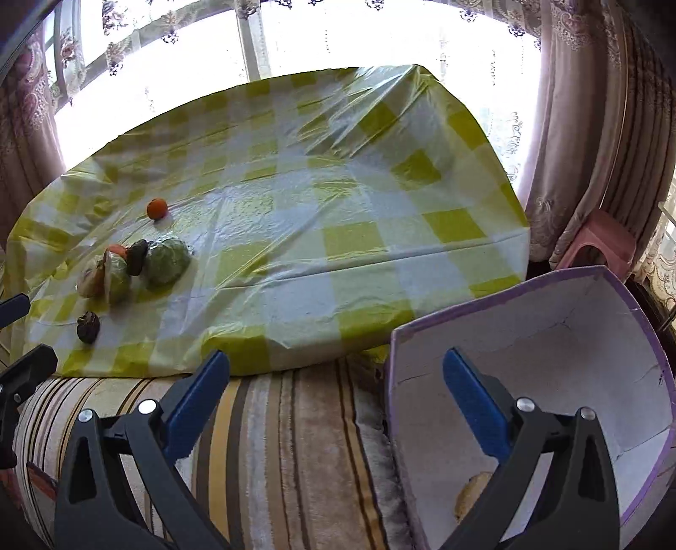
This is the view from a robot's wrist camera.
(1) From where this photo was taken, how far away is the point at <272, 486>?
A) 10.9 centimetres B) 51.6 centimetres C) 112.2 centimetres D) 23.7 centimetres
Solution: A) 10.9 centimetres
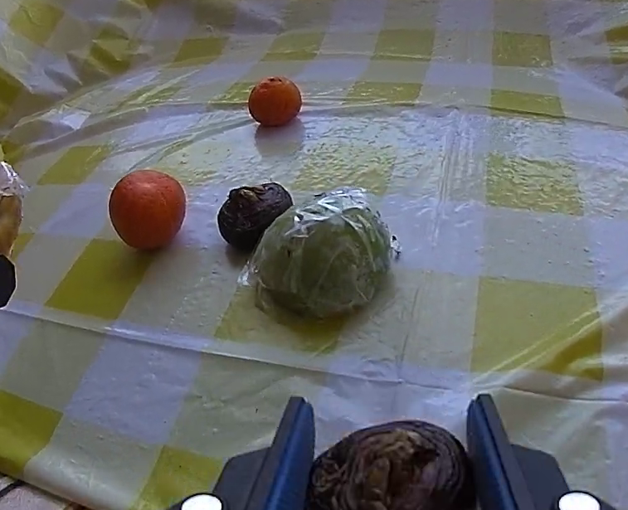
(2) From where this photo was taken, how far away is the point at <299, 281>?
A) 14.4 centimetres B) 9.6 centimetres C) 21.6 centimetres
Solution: C) 21.6 centimetres
